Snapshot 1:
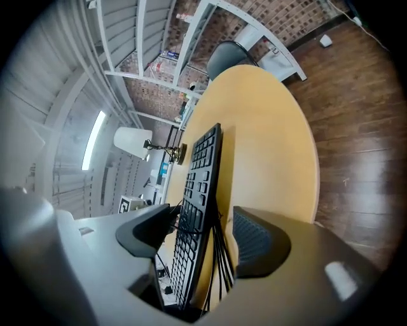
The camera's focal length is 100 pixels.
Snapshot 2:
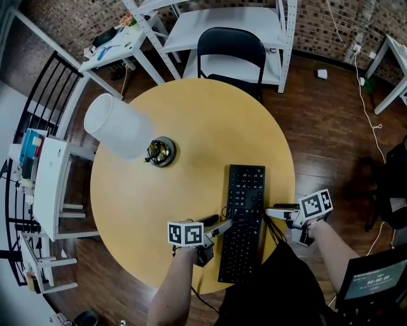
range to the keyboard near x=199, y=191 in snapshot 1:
16.3 centimetres.
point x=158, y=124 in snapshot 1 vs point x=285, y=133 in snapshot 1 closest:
Point x=285, y=133 in snapshot 1.
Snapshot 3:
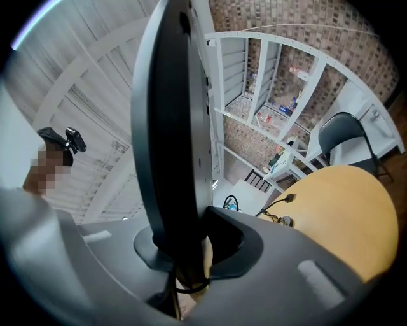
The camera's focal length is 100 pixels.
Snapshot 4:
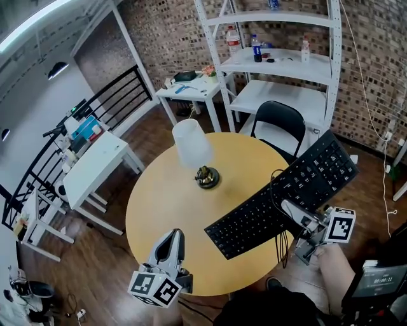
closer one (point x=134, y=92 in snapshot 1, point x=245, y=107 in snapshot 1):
Point x=245, y=107 in snapshot 1.
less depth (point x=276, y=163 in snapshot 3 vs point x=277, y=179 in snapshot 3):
Point x=276, y=163 in snapshot 3.
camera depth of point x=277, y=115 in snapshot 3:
122.2 centimetres.
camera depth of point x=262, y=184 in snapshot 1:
8.6 centimetres.
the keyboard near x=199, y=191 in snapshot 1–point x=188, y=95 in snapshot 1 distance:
148.3 centimetres.
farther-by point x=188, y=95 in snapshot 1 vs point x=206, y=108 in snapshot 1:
90.6 centimetres.
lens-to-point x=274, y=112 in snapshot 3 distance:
124.0 centimetres.
